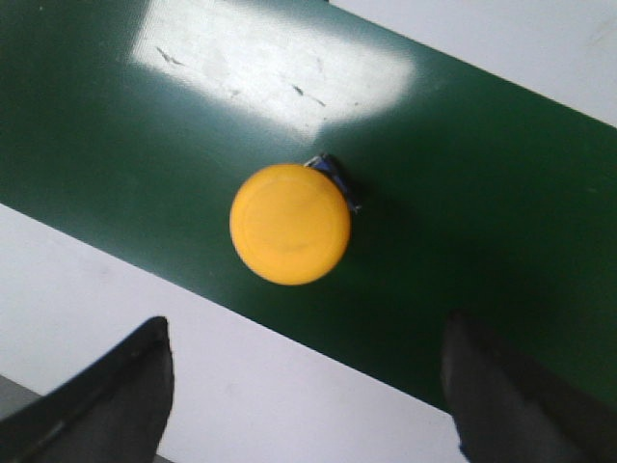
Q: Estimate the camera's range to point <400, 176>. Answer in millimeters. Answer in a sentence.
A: It's roughly 210 millimetres from the lens.
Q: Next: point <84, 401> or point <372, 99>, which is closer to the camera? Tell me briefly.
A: Looks like point <84, 401>.
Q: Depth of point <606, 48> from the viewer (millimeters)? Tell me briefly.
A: 256 millimetres.
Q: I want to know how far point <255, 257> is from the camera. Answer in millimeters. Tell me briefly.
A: 146 millimetres, roughly.
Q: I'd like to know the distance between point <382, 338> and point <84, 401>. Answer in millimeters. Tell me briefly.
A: Estimated: 166 millimetres.
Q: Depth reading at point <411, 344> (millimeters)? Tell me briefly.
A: Roughly 223 millimetres from the viewpoint.
